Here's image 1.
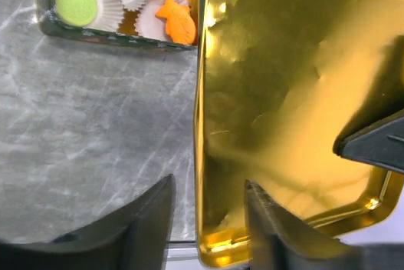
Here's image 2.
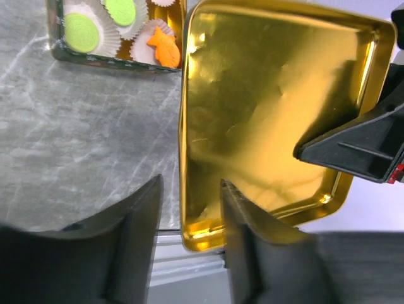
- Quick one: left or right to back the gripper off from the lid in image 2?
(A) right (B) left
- (B)
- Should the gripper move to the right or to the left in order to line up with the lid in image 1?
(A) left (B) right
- (B)
